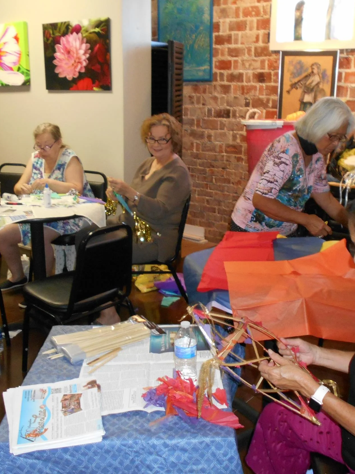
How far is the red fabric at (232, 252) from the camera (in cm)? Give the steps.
Edges: (197, 286), (278, 233)
True size ≈ 40.7 cm
Apparent size = sqrt((278 - 197)^2 + (286 - 233)^2) = 97 px
Focal length ≈ 480 px
Distance = focal length * true size / apparent size = 480 * 40.7 / 97 = 201.4 cm
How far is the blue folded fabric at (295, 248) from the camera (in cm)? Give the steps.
Edges: (273, 249), (321, 246)
True size ≈ 21.4 cm
Apparent size = sqrt((321 - 273)^2 + (249 - 246)^2) = 48 px
Distance = focal length * true size / apparent size = 480 * 21.4 / 48 = 214.0 cm
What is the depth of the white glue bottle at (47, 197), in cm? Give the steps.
Edges: (47, 183), (46, 207)
True size ≈ 15.2 cm
Apparent size = sqrt((47 - 46)^2 + (207 - 183)^2) = 24 px
Distance = focal length * true size / apparent size = 480 * 15.2 / 24 = 304.0 cm
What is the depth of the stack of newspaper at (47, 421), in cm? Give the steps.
Edges: (7, 422), (100, 408)
True size ≈ 23.4 cm
Apparent size = sqrt((100 - 7)^2 + (422 - 408)^2) = 94 px
Distance = focal length * true size / apparent size = 480 * 23.4 / 94 = 119.5 cm
